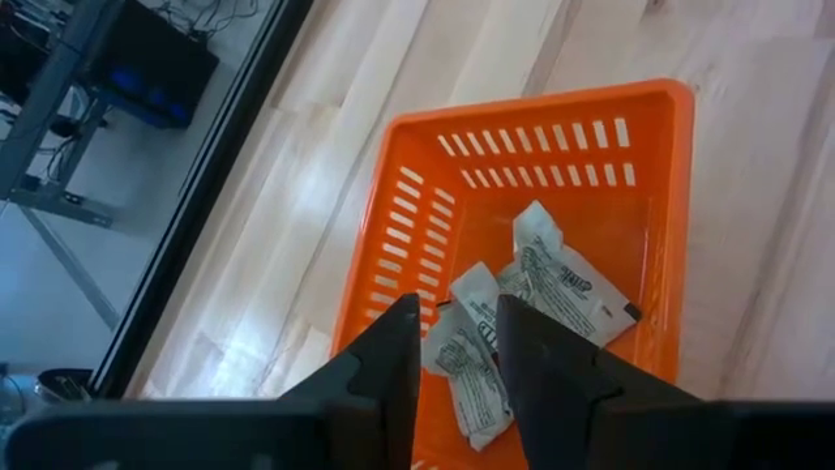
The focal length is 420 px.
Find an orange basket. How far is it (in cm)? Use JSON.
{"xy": [418, 222], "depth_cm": 19.0}
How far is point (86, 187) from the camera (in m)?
2.68
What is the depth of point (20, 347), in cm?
247.8
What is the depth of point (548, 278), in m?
0.16
